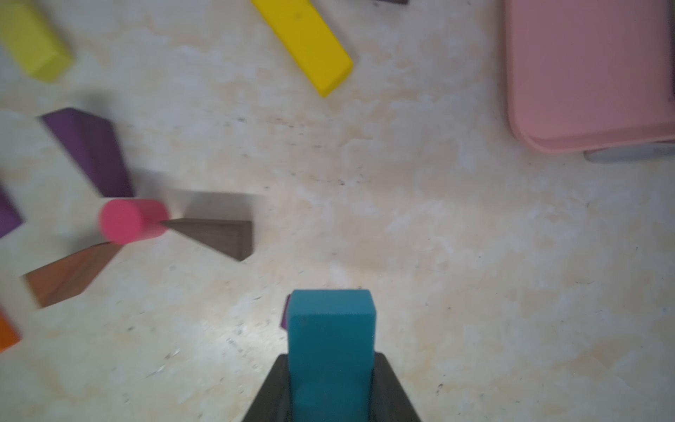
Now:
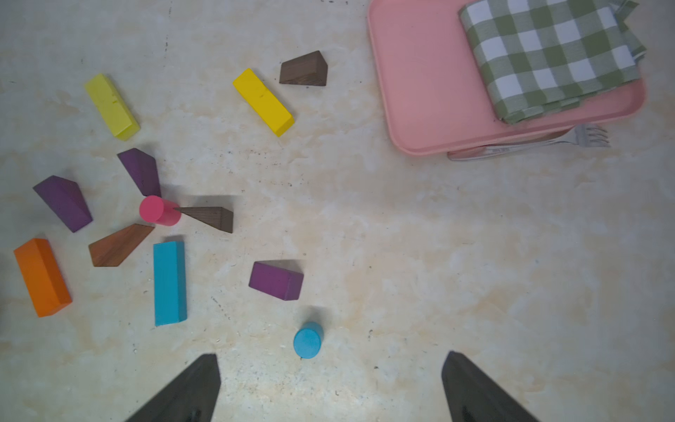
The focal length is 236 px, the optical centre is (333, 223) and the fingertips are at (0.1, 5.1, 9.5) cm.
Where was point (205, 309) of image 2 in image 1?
[221, 354]
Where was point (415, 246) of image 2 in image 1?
[514, 283]
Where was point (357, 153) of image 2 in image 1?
[449, 137]
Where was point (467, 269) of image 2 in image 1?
[574, 316]
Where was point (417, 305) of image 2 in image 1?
[503, 357]
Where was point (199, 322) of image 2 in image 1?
[214, 370]
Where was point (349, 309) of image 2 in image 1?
[416, 360]
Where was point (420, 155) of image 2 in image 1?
[550, 153]
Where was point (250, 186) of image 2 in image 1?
[277, 181]
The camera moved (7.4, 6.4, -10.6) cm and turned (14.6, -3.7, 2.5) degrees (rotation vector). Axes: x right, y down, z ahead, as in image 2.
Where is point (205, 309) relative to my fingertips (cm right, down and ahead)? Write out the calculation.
Match in image 1: (221, 354)
Lens distortion: small
Without the rotation = (221, 354) rotated by (-14.6, 3.7, -2.5) degrees = (227, 448)
Parallax in y = 448 - 309 = 139 px
Pixels from centre = 448 - 223 = 225 px
Depth = (focal length * move down - pixels from centre * move ahead) / parallax = (236 * 6.4 - 225 * (-10.6)) / 139 = (1510.4 - (-2385)) / 139 = 3895.4 / 139 = 28.0 cm
Right of the camera: about -15.1 cm
Down from the camera: about 9.5 cm
Offset = (right, down, depth) - fingertips = (-15.1, 9.5, 28.0) - (0.1, 5.1, 9.5) = (-15.2, 4.4, 18.5) cm
Between the fingers? no
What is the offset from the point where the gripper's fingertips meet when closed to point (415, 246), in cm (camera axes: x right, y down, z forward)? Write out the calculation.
Match in image 1: (514, 283)
Lens distortion: small
Without the rotation = (514, 283) rotated by (-14.6, 3.7, -2.5) degrees = (565, 349)
Parallax in x = 565 - 415 = 150 px
Pixels from centre = 565 - 333 = 232 px
Depth = (focal length * move right - pixels from centre * move ahead) / parallax = (236 * 7.4 - 232 * (-10.6)) / 150 = (1746.4 - (-2459.2)) / 150 = 4205.6 / 150 = 28.0 cm
Right of the camera: about 9.8 cm
Down from the camera: about 2.5 cm
Offset = (right, down, depth) - fingertips = (9.8, 2.5, 28.0) - (0.1, 5.1, 9.5) = (9.7, -2.6, 18.5) cm
Between the fingers? no
